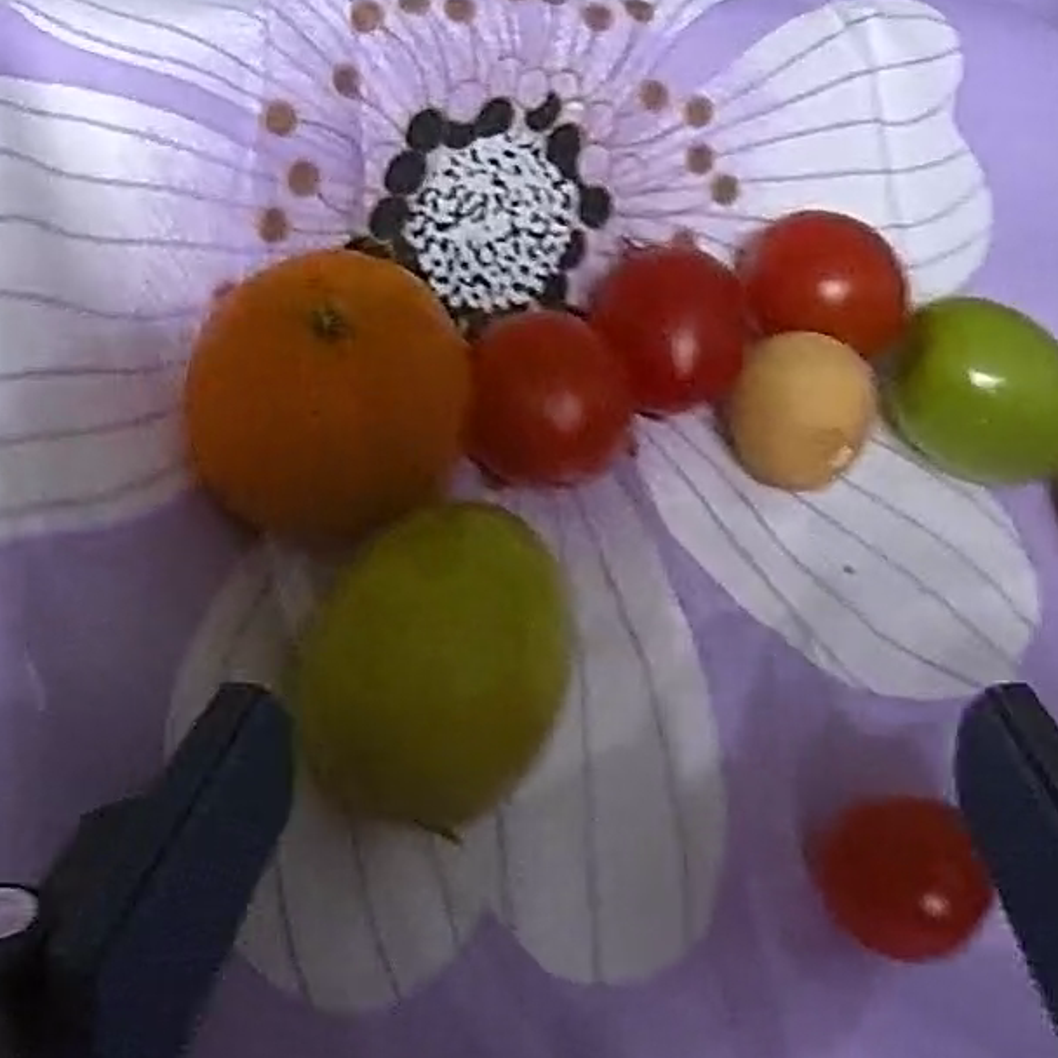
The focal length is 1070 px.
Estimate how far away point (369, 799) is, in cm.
12.4
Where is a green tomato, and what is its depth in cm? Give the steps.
Position in the image: (980, 385)
Edges: (961, 478), (1023, 313)
Apparent size = √((1023 - 961)² + (478 - 313)²) = 176 px
Real size ≈ 3.3 cm
Distance from the camera = focal length × real size / apparent size = 1070 × 3.3 / 176 = 20.1 cm
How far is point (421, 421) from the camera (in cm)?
14.5
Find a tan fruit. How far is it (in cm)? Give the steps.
Position in the image: (806, 401)
Edges: (765, 485), (834, 340)
Apparent size = √((834 - 765)² + (485 - 340)²) = 161 px
Real size ≈ 2.7 cm
Distance from the camera = focal length × real size / apparent size = 1070 × 2.7 / 161 = 17.9 cm
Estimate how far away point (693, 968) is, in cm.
13.9
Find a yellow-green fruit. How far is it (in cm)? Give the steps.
Position in the image: (428, 676)
Edges: (323, 603), (551, 729)
Apparent size = √((551 - 323)² + (729 - 603)²) = 260 px
Real size ≈ 3.3 cm
Distance from the camera = focal length × real size / apparent size = 1070 × 3.3 / 260 = 13.6 cm
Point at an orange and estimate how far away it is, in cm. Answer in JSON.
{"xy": [333, 376], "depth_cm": 13.8}
